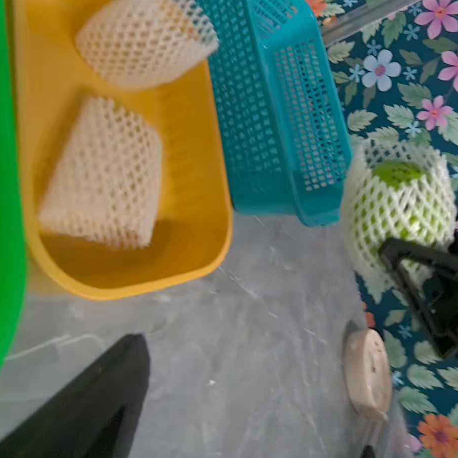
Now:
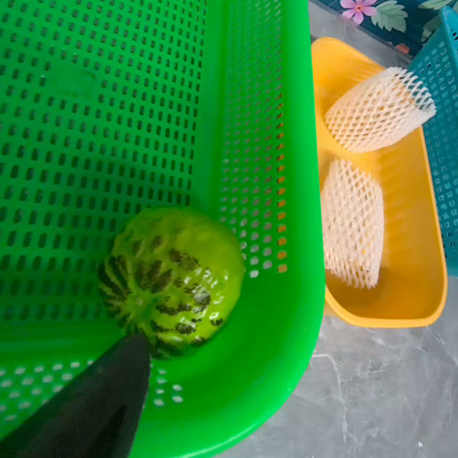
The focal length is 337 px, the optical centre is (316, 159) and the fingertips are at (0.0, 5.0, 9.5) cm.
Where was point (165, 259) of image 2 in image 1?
out of view
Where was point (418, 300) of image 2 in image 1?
[203, 248]
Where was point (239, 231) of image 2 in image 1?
out of view
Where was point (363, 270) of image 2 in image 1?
[130, 230]
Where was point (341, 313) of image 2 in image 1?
[91, 294]
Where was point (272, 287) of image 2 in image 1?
out of view
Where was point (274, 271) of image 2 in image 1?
out of view
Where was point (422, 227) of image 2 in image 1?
[209, 172]
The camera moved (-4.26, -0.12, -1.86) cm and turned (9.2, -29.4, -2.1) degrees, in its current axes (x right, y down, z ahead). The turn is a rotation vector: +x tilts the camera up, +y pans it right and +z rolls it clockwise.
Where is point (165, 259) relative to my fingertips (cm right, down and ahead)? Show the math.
Match in image 1: out of view, so can't triangulate
Depth by eye ≈ 16.2 cm
Right of the camera ≈ -7.2 cm
Down from the camera ≈ 4.5 cm
Offset = (right, down, depth) - fingertips = (-7.2, 4.5, 16.2) - (0.0, 5.0, 9.5) = (-7.2, -0.5, 6.7) cm
Would the fingertips close on that exact spot? no
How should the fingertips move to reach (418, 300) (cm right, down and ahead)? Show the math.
Match in image 1: (203, 248)
Lens distortion: small
Without the rotation = (203, 248) rotated by (-9.2, 29.4, 2.1) degrees = (375, 304)
Shift in x = 375 - 418 = -43 px
Pixels from centre = 375 - 316 = 59 px
Depth = (focal length · move right - pixels from centre · move ahead) / shift = (337 · (-4.26) - 59 · (-1.86)) / (-43) = (-1435.62 - (-109.74)) / (-43) = -1325.88 / (-43) = 30.8 cm
Right of the camera ≈ 9.4 cm
Down from the camera ≈ 12.1 cm
Offset = (right, down, depth) - fingertips = (9.4, 12.1, 30.8) - (0.0, 5.0, 9.5) = (9.4, 7.1, 21.3) cm
Would the fingertips close on that exact spot? no
